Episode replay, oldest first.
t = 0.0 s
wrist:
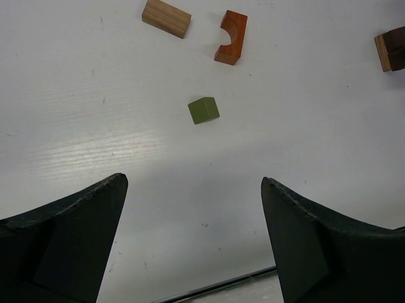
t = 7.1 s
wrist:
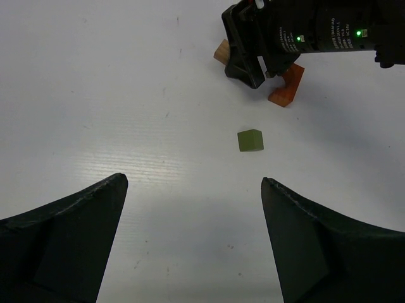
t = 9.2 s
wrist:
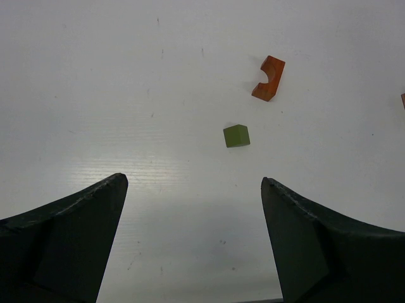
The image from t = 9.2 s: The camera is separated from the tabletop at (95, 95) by 36.4 cm.
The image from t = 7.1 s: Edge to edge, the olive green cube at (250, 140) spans 3.7 cm.
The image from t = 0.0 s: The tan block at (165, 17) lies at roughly 32.4 cm from the camera.
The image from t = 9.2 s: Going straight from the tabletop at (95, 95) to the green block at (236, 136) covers 21.7 cm.
